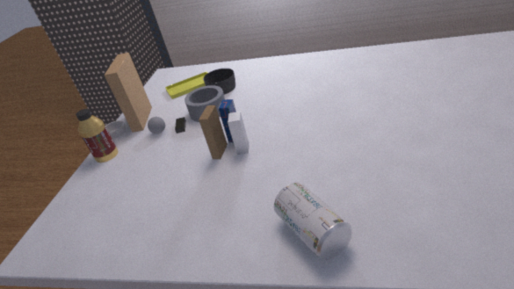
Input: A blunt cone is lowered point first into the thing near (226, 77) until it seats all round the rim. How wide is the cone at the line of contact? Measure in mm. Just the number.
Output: 85
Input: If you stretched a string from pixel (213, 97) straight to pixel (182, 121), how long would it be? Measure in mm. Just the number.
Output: 114
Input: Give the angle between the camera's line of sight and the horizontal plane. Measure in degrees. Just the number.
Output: 36
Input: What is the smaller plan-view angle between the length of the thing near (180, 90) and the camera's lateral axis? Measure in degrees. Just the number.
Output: 26
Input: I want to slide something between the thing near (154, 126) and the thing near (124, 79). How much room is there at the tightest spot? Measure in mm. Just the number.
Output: 30
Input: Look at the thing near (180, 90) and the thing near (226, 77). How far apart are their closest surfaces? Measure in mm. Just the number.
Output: 10
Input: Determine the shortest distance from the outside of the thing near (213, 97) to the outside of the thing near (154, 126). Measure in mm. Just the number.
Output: 64
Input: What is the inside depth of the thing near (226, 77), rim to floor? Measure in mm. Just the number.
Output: 39
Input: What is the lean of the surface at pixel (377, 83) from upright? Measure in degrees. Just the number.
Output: 90
